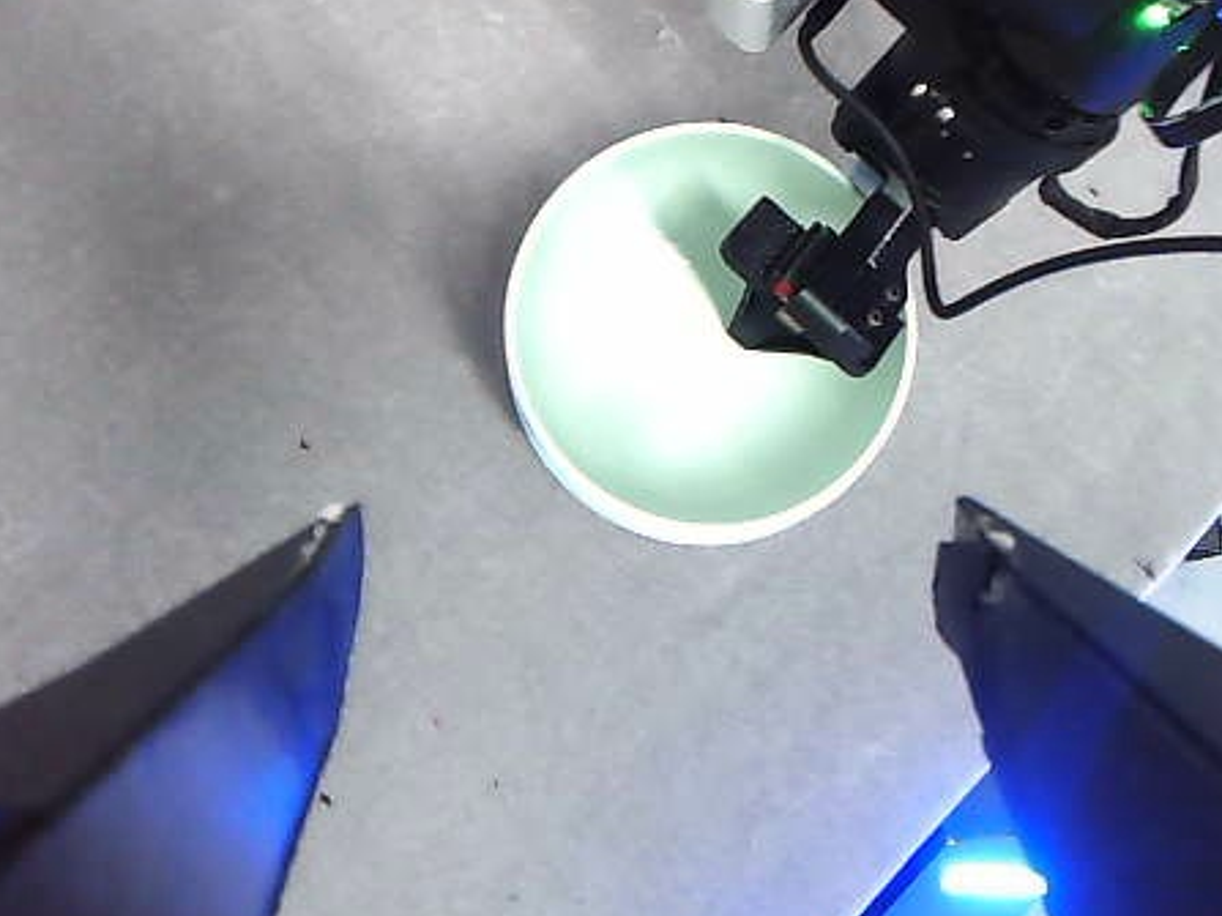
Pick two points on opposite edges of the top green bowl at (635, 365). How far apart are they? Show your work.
Real size ≈ 15.6 cm
Edge pixels: (610, 149), (797, 523)
Size in pixels = √((797 − 610)² + (523 − 149)²) = 418 px
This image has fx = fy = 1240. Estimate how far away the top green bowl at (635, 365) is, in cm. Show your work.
Depth = focal length × real size / size in pixels = 1240 × 15.6 / 418 = 46.3 cm
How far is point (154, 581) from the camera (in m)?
0.438
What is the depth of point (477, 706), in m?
0.088
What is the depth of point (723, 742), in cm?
9.2
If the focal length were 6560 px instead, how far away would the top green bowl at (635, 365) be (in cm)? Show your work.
Depth = focal length × real size / size in pixels = 6560 × 15.6 / 418 = 244.8 cm
